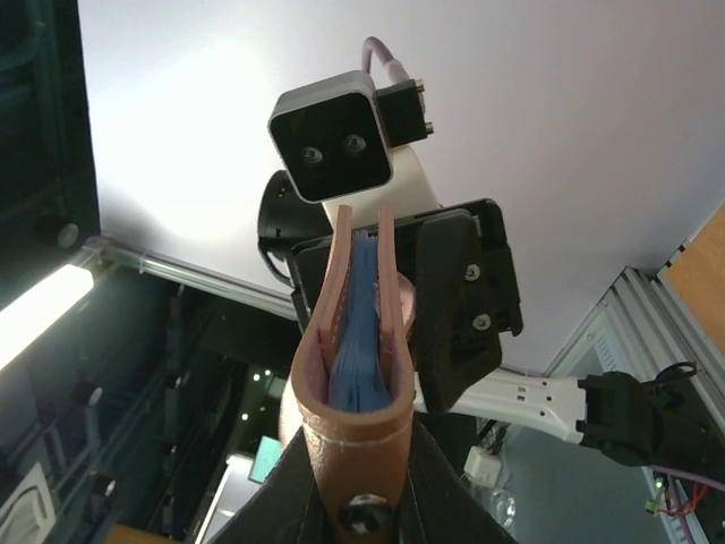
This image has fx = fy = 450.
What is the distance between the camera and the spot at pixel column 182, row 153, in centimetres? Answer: about 72.1cm
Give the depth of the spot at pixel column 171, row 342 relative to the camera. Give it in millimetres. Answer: about 3549mm
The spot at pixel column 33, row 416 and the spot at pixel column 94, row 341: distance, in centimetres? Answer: about 51.1cm
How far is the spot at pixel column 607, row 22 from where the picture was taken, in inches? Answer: about 21.5in
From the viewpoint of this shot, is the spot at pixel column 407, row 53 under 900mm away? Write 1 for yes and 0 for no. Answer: 1
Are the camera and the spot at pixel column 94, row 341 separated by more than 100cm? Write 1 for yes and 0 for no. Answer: 1
